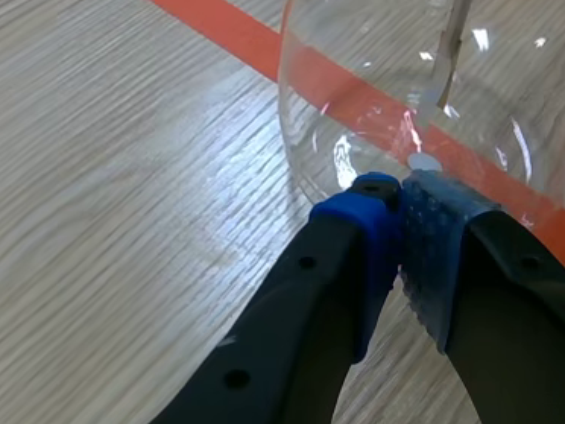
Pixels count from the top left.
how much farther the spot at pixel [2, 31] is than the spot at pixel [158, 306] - 58 millimetres
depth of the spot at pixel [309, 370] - 78 millimetres
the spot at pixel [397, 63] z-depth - 206 millimetres
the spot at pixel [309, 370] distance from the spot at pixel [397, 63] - 151 millimetres
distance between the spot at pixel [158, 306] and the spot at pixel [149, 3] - 129 millimetres
